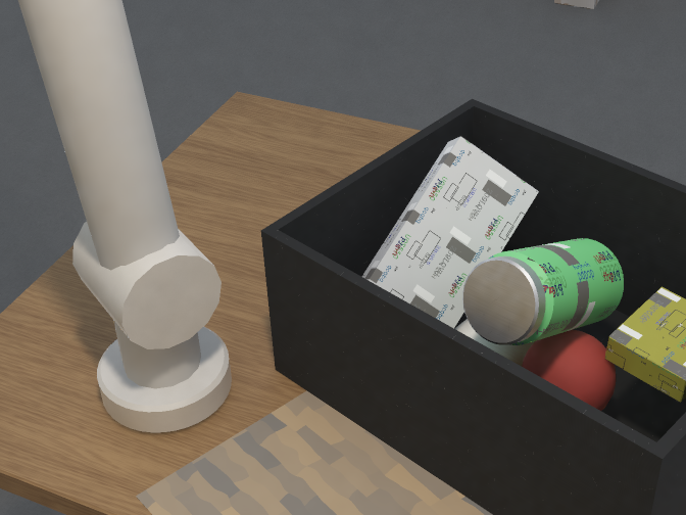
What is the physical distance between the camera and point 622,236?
107.7 centimetres

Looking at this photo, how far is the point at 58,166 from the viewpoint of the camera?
276.4 cm

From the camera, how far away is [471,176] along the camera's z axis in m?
1.012

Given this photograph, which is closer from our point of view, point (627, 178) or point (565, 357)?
point (565, 357)

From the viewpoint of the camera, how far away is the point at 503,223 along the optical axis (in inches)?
40.06

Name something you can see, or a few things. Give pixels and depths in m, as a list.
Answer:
- jar (542, 290): 0.864 m
- box (671, 343): 0.915 m

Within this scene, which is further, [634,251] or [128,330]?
[634,251]

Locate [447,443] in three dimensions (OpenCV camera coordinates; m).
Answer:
(0.088, 0.157, 0.932)

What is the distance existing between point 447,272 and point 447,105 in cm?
197.3

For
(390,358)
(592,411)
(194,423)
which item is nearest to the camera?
(592,411)

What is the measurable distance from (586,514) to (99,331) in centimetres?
54.0

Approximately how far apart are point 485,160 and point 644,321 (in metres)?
0.205

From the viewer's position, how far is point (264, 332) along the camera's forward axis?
1.127m

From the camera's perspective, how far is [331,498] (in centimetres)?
95.5

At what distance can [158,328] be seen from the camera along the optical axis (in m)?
0.953

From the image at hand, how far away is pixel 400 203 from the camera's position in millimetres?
1107

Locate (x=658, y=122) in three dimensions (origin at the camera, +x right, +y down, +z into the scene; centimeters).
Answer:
(80.4, -34.4, 282.1)

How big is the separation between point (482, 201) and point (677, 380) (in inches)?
9.43
